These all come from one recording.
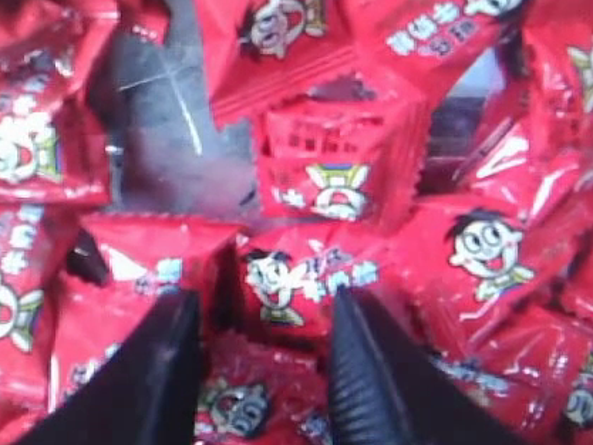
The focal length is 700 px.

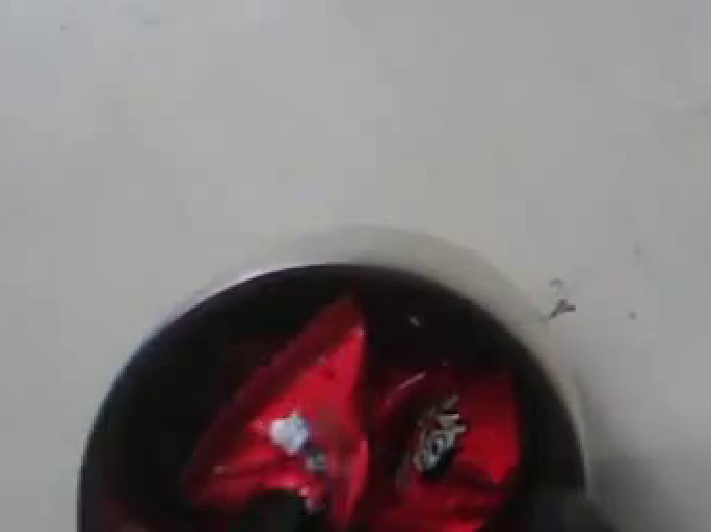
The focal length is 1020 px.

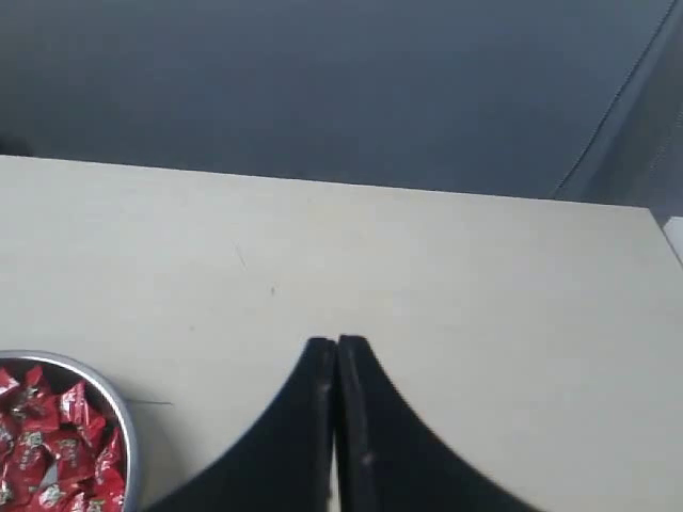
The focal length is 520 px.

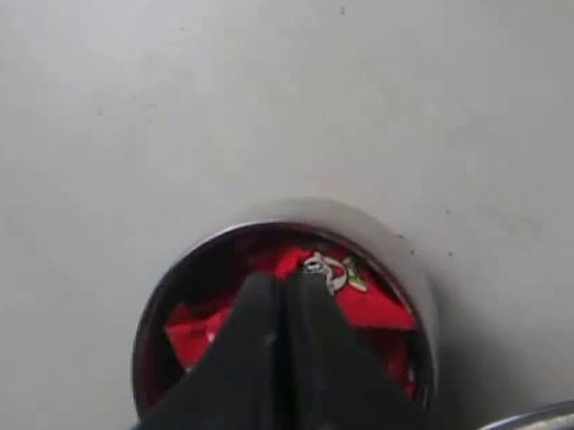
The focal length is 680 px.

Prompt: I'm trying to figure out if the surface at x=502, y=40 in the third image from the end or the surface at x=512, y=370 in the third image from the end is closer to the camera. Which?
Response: surface at x=512, y=370 in the third image from the end

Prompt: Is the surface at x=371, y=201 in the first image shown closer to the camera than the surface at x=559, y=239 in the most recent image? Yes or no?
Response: Yes

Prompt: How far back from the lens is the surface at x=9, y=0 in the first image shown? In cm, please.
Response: 11.1

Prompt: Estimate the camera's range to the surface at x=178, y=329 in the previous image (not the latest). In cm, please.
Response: 48.4

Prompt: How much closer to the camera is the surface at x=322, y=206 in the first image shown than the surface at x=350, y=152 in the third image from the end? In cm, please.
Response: 9.1

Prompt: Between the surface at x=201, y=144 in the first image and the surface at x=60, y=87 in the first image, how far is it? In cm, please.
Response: 2.9

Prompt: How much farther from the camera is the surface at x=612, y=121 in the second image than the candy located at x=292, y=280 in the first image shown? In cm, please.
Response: 7.4

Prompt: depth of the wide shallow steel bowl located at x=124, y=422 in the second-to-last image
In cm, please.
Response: 37.9

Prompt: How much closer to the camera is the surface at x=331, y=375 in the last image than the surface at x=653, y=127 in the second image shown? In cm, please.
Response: 12.0

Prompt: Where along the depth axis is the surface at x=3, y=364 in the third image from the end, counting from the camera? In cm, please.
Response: 22.1

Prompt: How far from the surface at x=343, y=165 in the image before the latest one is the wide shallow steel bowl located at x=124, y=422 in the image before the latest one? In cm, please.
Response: 64.9

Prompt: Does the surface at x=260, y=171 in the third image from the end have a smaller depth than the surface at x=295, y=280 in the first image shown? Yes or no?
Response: No

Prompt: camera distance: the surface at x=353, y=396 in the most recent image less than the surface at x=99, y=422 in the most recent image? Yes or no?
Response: Yes

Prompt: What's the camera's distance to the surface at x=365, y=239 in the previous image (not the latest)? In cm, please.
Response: 58.8

